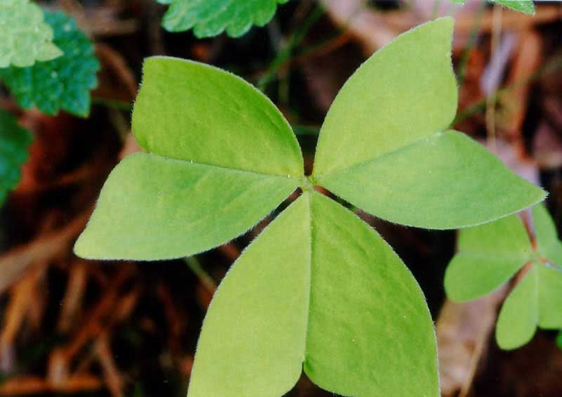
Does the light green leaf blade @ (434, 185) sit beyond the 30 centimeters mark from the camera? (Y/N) N
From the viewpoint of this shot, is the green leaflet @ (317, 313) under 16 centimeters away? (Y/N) Y
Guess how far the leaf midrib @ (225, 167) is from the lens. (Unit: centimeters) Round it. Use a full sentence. The leaf midrib @ (225, 167) lies at roughly 12 centimeters from the camera.
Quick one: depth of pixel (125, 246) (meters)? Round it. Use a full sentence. From the lens, pixel (125, 246) is about 0.11 meters away.
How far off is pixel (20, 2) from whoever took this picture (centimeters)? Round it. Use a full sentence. The camera sees pixel (20, 2) at a depth of 13 centimeters.
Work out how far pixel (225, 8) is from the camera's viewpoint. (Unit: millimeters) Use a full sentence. Pixel (225, 8) sits 138 millimeters from the camera.
